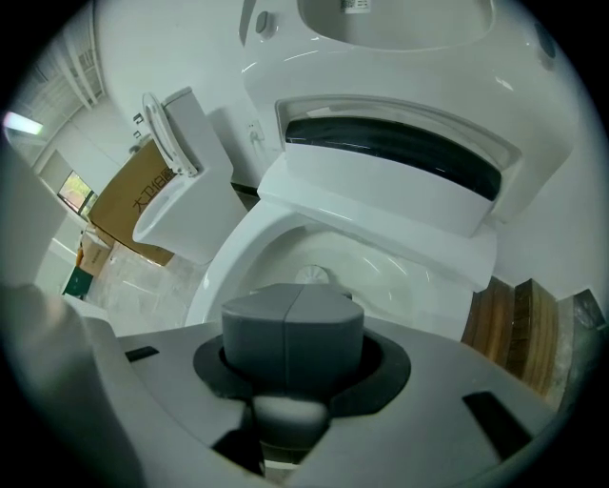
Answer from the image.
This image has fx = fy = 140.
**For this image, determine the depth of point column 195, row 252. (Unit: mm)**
635 millimeters

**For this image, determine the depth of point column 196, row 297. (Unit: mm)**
201 millimeters

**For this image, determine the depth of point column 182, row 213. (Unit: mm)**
490 millimeters

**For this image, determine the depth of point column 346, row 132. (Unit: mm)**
148 millimeters

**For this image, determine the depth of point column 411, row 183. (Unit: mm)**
130 millimeters

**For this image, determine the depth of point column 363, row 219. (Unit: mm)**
183 millimeters

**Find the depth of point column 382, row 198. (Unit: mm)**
162 millimeters

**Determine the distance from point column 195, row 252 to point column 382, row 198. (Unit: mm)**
812 millimeters

